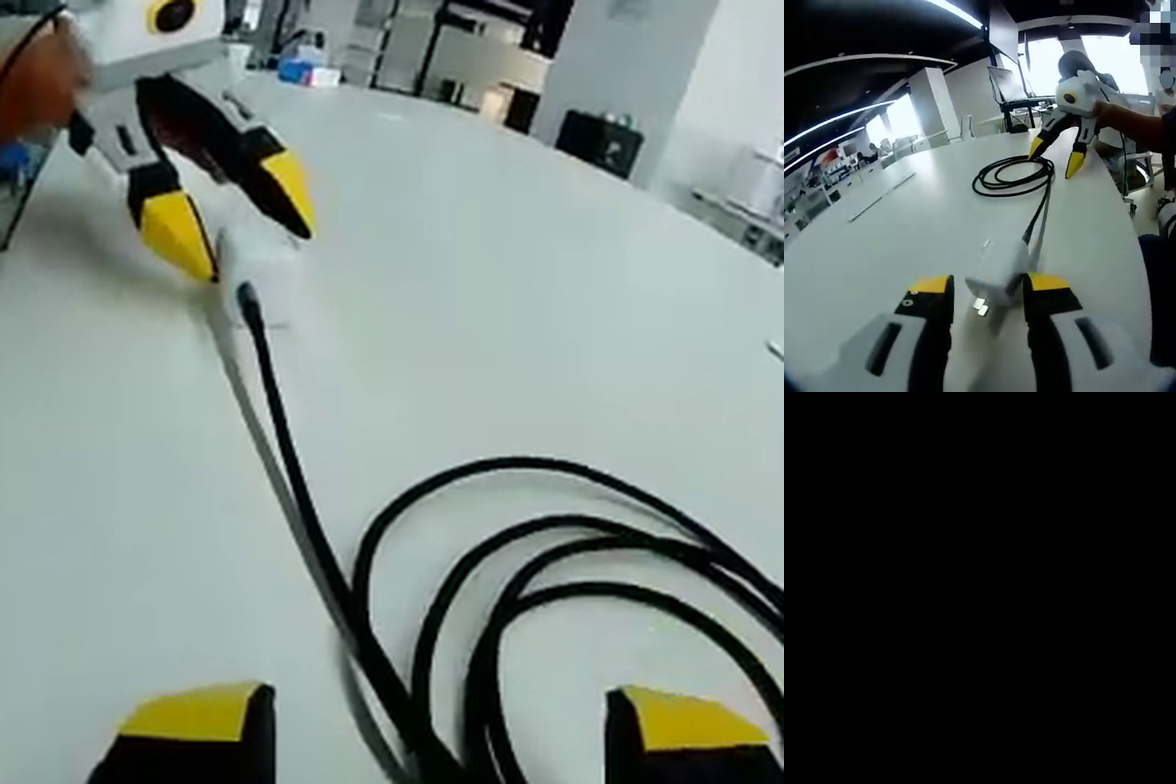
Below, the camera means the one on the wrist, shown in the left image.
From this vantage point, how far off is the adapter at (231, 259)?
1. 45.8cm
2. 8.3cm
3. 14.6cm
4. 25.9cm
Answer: 4
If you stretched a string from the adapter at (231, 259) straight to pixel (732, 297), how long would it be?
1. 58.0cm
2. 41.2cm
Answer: 1
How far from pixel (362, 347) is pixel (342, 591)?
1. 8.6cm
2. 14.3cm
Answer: 2
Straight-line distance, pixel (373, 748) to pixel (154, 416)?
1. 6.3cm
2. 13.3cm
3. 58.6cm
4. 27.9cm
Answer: 2
